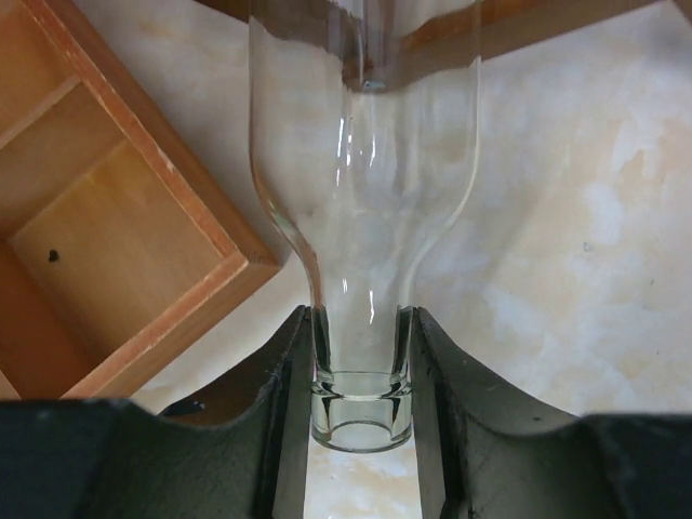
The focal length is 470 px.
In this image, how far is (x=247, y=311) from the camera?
20.0 cm

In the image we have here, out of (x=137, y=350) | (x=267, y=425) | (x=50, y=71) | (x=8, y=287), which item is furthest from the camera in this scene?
(x=50, y=71)

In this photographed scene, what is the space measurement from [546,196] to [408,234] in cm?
9.3

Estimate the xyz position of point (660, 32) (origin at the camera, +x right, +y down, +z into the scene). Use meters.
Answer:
(0.133, -0.096, 0.191)

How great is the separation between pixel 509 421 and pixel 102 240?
0.189 m

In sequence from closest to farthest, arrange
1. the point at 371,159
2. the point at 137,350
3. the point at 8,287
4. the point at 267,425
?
the point at 267,425 < the point at 371,159 < the point at 137,350 < the point at 8,287

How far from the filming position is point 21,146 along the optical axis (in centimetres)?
16.3

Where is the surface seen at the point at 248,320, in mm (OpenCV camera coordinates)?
(-41, 26, 199)

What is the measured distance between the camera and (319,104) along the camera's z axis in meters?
0.122

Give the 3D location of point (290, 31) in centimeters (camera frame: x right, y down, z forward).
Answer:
(-1.4, -5.9, 12.2)

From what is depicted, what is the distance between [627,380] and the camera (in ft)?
0.602

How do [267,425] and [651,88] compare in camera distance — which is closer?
[267,425]

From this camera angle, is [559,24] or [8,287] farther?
[8,287]

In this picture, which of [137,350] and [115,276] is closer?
[137,350]

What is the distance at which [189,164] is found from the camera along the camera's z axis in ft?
0.586

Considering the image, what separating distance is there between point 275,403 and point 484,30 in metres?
0.131

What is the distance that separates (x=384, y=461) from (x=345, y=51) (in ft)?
0.507

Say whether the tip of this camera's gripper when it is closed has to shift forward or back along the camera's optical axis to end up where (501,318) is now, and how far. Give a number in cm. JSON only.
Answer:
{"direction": "forward", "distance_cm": 4.1}

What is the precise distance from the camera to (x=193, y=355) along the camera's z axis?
20.1cm

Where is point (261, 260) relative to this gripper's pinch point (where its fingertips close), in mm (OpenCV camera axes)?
(-36, -19, 19)

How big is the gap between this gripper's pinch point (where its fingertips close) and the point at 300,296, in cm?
5.5

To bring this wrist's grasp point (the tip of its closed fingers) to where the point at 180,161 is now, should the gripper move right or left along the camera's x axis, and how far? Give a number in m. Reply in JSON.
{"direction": "left", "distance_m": 0.064}

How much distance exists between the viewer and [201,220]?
153 millimetres

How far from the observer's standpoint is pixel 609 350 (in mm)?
185

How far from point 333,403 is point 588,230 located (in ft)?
0.434

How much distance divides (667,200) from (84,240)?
0.245 metres

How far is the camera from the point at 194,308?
5.90 inches
